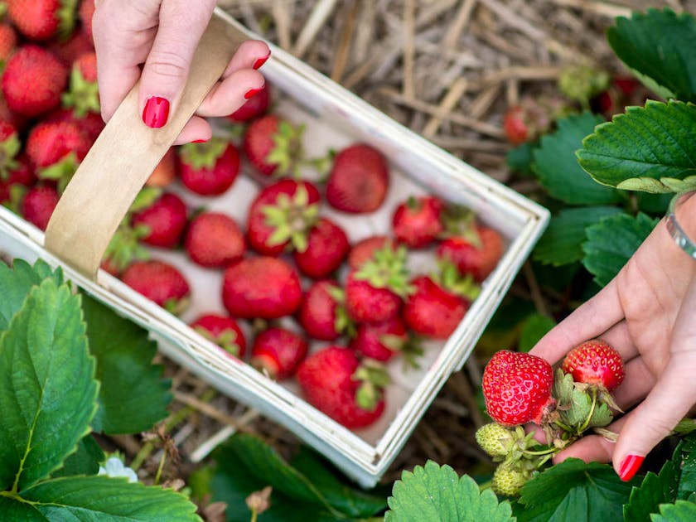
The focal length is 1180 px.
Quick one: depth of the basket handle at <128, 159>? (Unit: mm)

Approximately 481 millimetres.

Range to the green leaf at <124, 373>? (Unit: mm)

Approximately 537 millimetres.

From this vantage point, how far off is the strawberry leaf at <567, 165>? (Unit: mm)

Approximately 588 millimetres.

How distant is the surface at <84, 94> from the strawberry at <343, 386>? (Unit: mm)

Approximately 192 millimetres.

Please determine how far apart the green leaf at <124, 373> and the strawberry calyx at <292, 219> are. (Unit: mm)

Approximately 118 millimetres.

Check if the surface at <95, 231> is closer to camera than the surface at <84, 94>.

Yes.

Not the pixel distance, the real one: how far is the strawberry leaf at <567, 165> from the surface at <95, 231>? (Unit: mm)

Approximately 240 millimetres.

